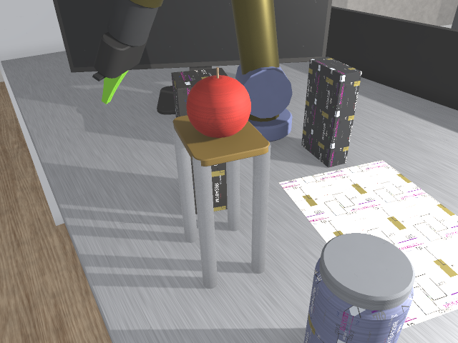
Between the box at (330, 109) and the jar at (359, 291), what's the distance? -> 41.1 cm
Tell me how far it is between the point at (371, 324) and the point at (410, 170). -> 45.4 cm
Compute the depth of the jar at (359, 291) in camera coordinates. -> 27.3 cm
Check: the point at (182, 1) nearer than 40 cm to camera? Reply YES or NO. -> NO
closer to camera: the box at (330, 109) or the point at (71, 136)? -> the box at (330, 109)
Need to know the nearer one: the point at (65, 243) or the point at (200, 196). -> the point at (200, 196)
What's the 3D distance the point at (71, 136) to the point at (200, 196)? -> 52.8 cm
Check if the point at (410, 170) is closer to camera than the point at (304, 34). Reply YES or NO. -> YES
